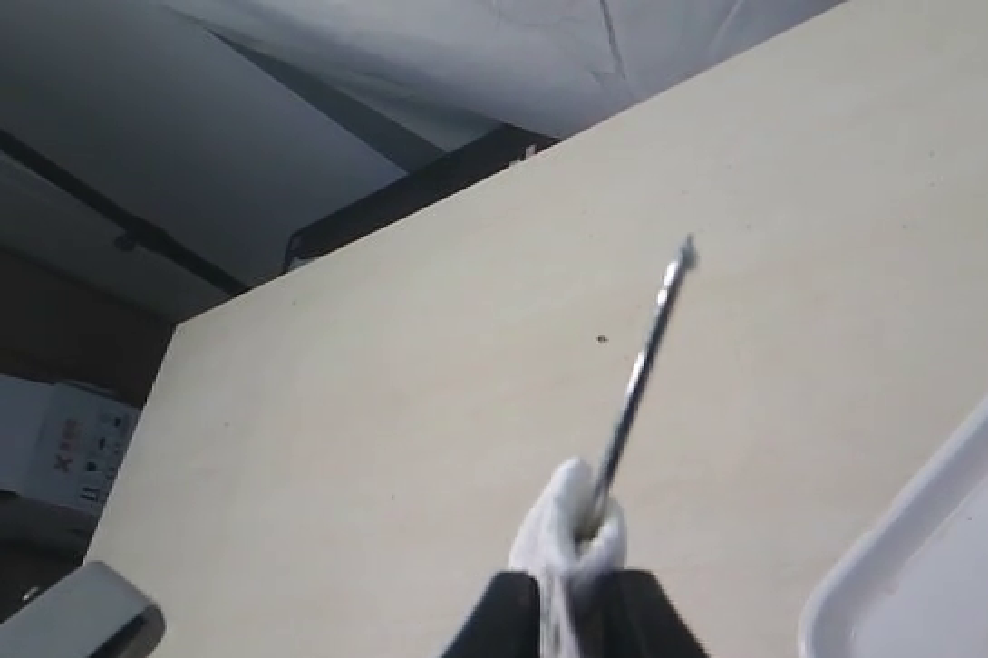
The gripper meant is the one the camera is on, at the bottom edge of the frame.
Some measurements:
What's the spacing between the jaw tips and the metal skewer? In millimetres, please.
approx. 401 mm
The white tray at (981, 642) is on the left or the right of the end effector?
right
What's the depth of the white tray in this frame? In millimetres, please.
approx. 311 mm
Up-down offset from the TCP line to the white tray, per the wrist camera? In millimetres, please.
116 mm down
